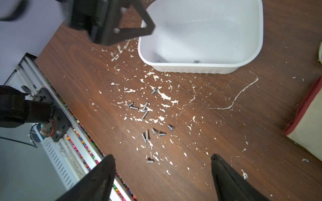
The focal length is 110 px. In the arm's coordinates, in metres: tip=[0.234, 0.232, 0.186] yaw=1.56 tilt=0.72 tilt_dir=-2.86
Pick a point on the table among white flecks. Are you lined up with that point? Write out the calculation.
Table among white flecks: at (164, 96)
Spot straight below the gripper: (181, 138)
Offset right in the image ~ -0.041 m
Offset up in the image ~ 0.096 m
Image right, in the arm's axes = (cos(yaw), sin(yaw)) = (cos(1.56), sin(1.56)) = (0.011, 1.000)
Image up, in the arm's axes = (-sin(yaw), cos(yaw)) = (-1.000, 0.011)
Move = offset right * image right + offset up * image up = -0.041 * (0.011, 1.000) + 0.096 * (-1.000, 0.011) = (-0.096, -0.040) m
Goal = tip + move = (0.234, 0.232) + (-0.096, -0.040) = (0.138, 0.192) m
Distance to move = sqrt((-0.096)**2 + (-0.040)**2) = 0.104 m
Lined up (within 0.02 m)? 0.104 >= 0.02, so no
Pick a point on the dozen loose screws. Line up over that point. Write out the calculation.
Dozen loose screws: at (145, 114)
Spot straight below the gripper: (181, 138)
Offset right in the image ~ -0.092 m
Offset up in the image ~ 0.052 m
Image right, in the arm's axes = (cos(yaw), sin(yaw)) = (cos(1.56), sin(1.56)) = (0.011, 1.000)
Image up, in the arm's axes = (-sin(yaw), cos(yaw)) = (-1.000, 0.011)
Move = offset right * image right + offset up * image up = -0.092 * (0.011, 1.000) + 0.052 * (-1.000, 0.011) = (-0.053, -0.091) m
Goal = tip + move = (0.234, 0.232) + (-0.053, -0.091) = (0.181, 0.141) m
Distance to move = sqrt((-0.053)**2 + (-0.091)**2) = 0.105 m
Lined up to begin with (within 0.02 m)? 0.105 >= 0.02, so no
